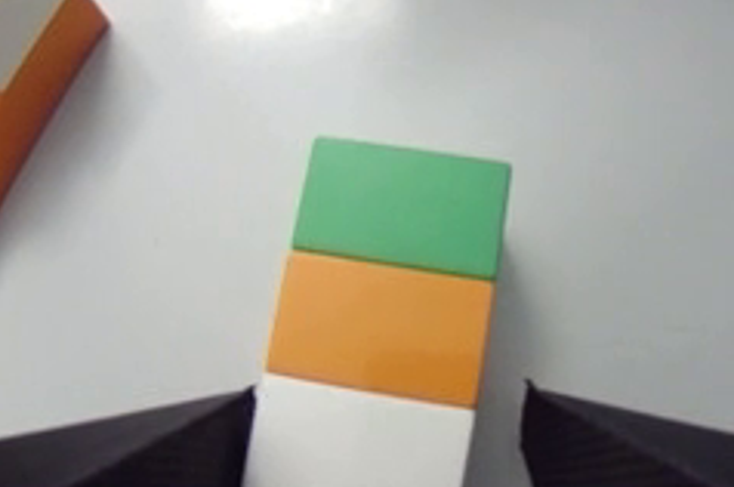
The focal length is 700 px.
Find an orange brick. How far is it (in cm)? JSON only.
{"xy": [377, 325], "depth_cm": 10.1}
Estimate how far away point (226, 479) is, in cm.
9.2
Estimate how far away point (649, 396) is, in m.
0.124
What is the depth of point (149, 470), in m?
0.068
